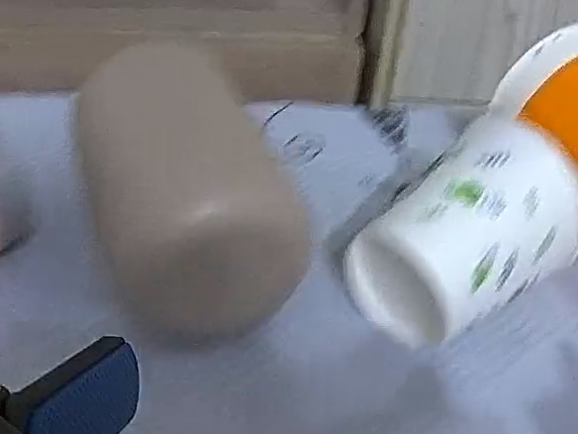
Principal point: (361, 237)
What is the camera-relative position of the taupe cup, in centimeters, with the axes x right, y down, z forward?
Answer:
-5.7, 0.9, 23.4
